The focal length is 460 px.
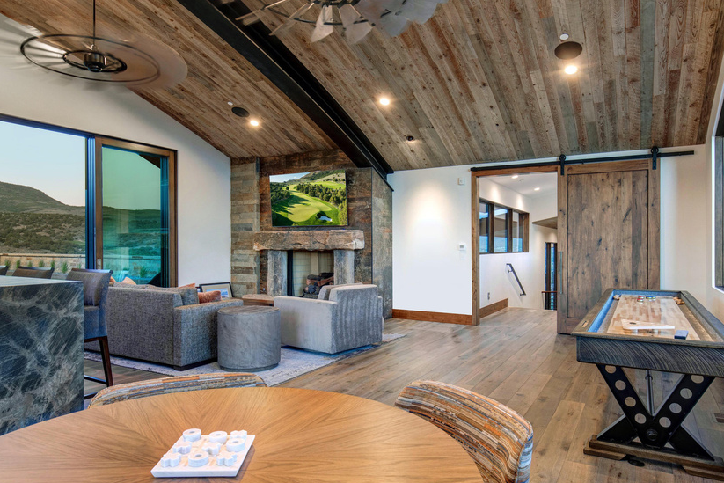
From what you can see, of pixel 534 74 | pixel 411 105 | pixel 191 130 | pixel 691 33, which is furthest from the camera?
pixel 191 130

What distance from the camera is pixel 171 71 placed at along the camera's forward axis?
2452mm

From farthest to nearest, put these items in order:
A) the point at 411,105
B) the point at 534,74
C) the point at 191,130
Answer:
the point at 191,130, the point at 411,105, the point at 534,74

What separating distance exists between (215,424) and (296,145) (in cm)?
649

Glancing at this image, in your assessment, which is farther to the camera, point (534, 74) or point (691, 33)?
point (534, 74)

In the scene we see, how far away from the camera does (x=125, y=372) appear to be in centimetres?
412

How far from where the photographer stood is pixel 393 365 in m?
4.42

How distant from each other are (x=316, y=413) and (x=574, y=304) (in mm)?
5600

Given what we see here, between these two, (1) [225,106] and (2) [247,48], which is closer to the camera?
(2) [247,48]

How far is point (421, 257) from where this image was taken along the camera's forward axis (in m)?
7.16

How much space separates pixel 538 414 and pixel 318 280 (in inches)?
190

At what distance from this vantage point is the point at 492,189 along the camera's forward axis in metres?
8.20

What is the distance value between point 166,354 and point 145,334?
0.32m

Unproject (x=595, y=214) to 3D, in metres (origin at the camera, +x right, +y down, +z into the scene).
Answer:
(3.02, -0.35, 5.89)

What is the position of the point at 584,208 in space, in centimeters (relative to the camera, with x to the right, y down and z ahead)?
(292, -43, 597)

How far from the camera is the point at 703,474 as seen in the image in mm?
2322

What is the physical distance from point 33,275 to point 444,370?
3568 millimetres

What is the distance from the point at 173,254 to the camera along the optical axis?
6982 millimetres

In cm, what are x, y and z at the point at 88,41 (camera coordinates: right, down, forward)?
(-130, -95, 217)

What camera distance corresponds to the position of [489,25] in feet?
14.0

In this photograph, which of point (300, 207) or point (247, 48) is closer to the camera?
point (247, 48)

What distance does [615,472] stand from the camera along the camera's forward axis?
2375 mm

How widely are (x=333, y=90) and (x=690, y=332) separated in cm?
446
